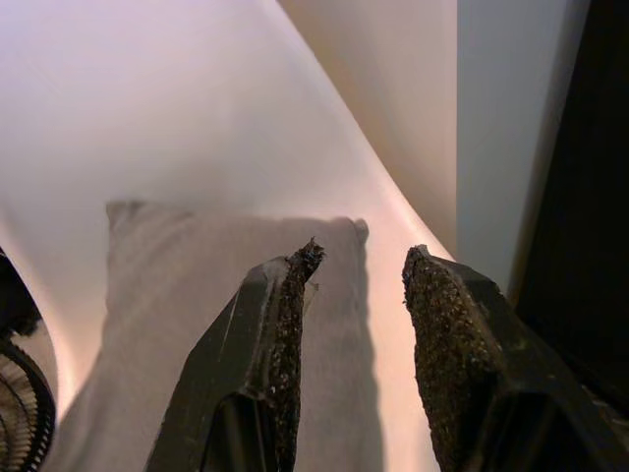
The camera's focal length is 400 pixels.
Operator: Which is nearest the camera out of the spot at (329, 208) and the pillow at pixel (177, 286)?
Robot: Looks like the pillow at pixel (177, 286).
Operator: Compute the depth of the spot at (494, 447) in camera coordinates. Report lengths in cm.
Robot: It's 6.2 centimetres away.
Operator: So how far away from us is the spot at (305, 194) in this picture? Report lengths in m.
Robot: Around 0.434 metres.
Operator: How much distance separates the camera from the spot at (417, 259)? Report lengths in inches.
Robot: 3.9 inches from the camera.
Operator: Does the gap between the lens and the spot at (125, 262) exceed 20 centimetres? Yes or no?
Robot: Yes.
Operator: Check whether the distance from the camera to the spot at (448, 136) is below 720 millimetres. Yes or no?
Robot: Yes.
